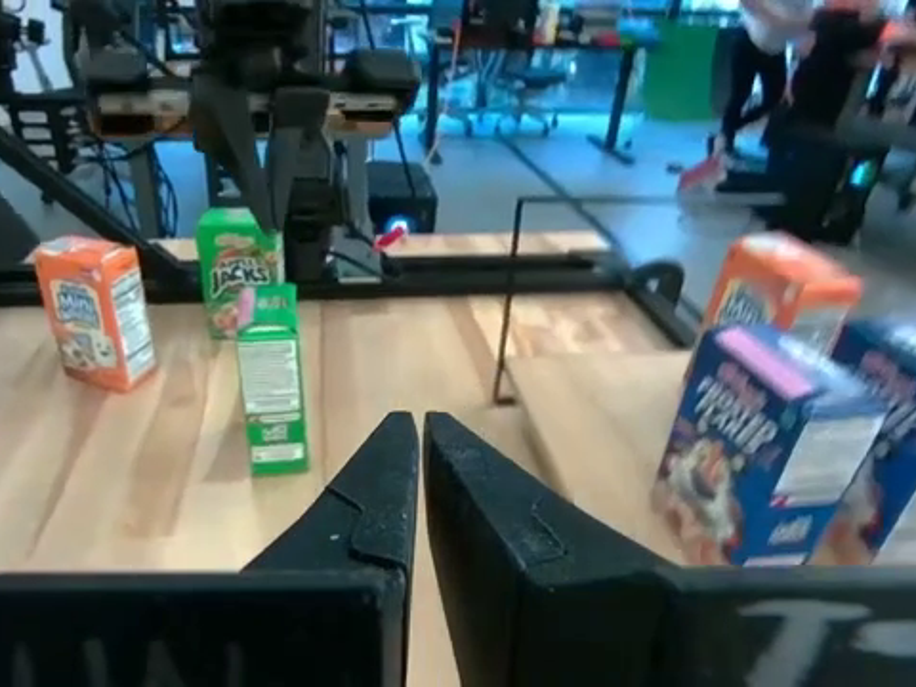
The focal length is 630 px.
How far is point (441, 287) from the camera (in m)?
0.71
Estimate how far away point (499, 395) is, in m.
0.54
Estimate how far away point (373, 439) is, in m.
0.09
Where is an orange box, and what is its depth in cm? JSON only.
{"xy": [90, 277], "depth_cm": 49.4}
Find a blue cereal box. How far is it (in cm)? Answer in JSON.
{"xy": [777, 426], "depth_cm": 27.3}
